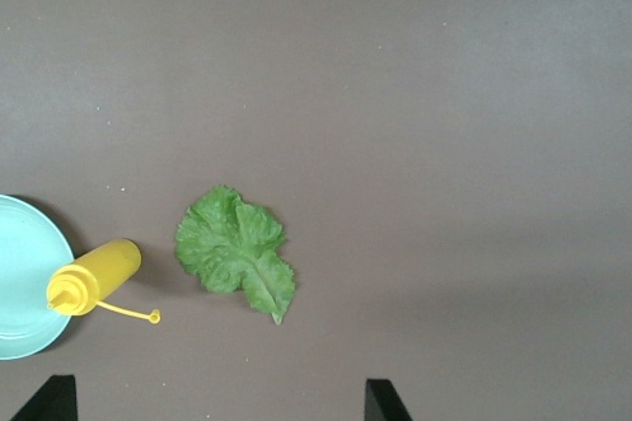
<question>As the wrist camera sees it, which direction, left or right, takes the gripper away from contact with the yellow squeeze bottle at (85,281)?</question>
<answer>Right.</answer>
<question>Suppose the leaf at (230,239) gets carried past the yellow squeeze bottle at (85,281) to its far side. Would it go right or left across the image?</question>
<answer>Left.</answer>
